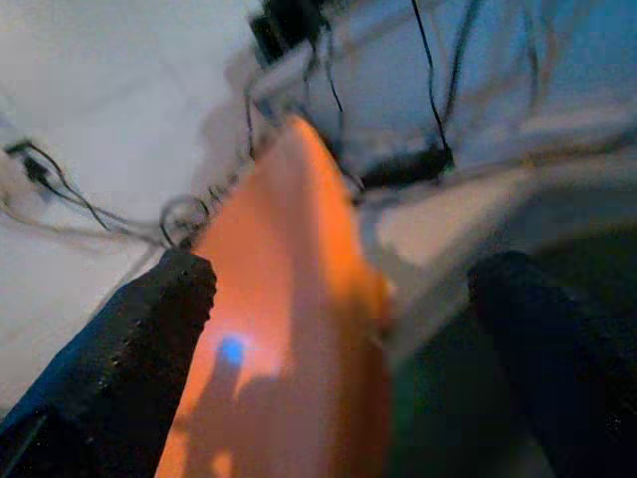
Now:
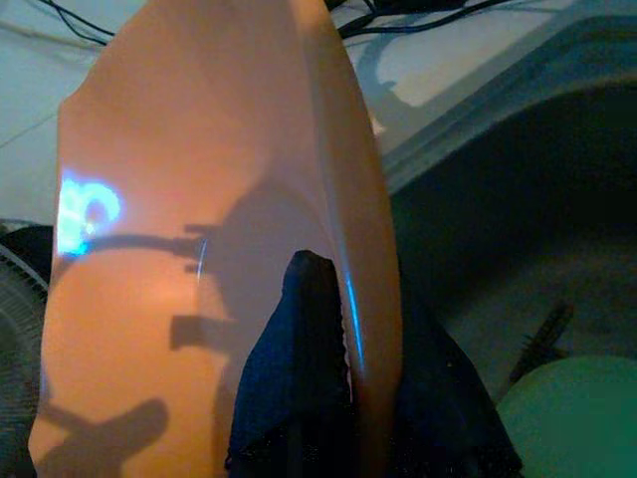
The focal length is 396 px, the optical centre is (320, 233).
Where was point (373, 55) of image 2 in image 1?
[373, 225]
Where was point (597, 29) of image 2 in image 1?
[555, 190]
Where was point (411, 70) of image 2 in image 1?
[409, 234]
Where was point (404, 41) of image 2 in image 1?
[397, 212]
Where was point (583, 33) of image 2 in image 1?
[545, 194]
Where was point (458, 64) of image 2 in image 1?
[449, 226]
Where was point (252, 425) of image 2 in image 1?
on the gripper
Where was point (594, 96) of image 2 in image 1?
[573, 240]
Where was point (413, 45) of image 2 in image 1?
[406, 214]
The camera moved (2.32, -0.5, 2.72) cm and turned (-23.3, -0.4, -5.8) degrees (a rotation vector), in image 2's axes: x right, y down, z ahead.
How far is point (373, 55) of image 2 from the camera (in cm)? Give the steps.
In image 1: (373, 225)
Lens distortion: small
Without the rotation = (373, 225) rotated by (23.3, 0.4, 5.8) degrees = (390, 60)
Parallax in x = 390 - 373 = 17 px
Pixels from centre = 390 - 320 = 70 px
Depth = (focal length * move right - pixels from centre * move ahead) / parallax = (396 * 2.32 - 70 * 2.72) / 17 = (918.72 - 190.4) / 17 = 728.32 / 17 = 42.8 cm
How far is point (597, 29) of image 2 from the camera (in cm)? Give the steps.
In image 1: (555, 190)
Lens distortion: small
Without the rotation = (555, 190) rotated by (23.3, 0.4, 5.8) degrees = (601, 38)
Parallax in y = 38 - 29 = 9 px, too small to triangulate
Depth by eye ≈ 30.1 cm
